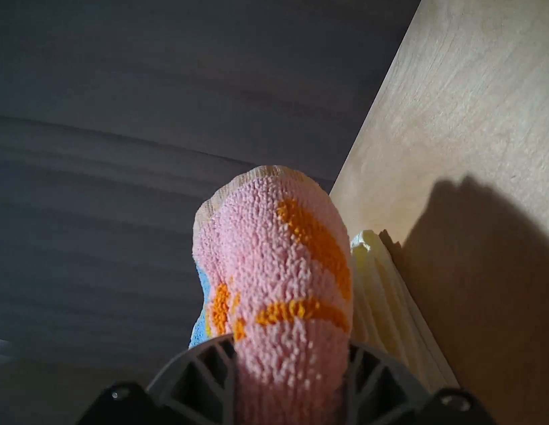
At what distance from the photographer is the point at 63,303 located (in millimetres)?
1420

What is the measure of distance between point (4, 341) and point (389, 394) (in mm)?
2376

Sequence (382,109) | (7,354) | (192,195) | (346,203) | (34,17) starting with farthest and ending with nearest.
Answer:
(7,354) → (192,195) → (34,17) → (346,203) → (382,109)

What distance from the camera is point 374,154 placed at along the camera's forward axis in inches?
12.28

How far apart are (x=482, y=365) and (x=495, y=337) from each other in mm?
18

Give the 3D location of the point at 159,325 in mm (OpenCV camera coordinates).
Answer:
(-575, 553, 1561)

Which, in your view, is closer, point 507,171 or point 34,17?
point 507,171

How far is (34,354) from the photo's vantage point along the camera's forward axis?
177.7 cm

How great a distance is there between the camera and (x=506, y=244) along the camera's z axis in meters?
0.16

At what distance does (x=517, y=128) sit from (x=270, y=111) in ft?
2.58

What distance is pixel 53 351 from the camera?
174.8 centimetres

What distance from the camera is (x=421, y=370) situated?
169 mm

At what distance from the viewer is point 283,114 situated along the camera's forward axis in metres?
0.90

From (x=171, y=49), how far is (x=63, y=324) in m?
1.48

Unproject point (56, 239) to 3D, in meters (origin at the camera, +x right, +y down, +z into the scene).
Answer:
(-0.806, 0.090, 1.152)

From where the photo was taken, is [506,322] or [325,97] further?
[325,97]

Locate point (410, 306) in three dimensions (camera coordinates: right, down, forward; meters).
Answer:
(0.091, 0.062, 0.208)

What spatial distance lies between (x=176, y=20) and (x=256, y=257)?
80.6cm

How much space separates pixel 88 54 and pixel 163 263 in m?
0.77

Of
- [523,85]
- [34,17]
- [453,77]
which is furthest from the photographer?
[34,17]

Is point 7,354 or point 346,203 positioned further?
point 7,354

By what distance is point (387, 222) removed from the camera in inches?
10.64

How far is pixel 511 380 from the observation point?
0.437 ft
